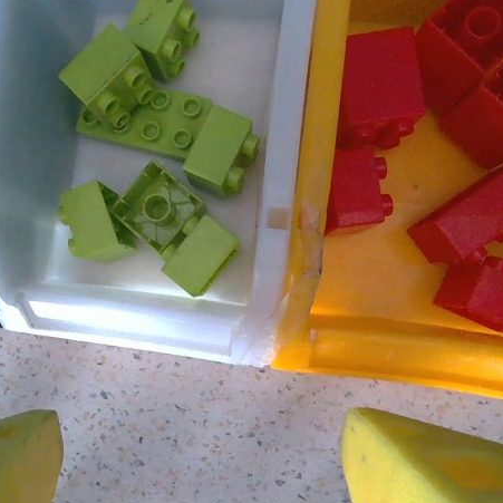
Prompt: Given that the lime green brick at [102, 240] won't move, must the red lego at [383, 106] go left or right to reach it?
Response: left

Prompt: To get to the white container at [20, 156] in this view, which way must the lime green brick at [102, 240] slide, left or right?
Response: left

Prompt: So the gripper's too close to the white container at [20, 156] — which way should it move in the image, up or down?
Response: down

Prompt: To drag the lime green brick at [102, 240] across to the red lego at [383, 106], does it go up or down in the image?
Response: up

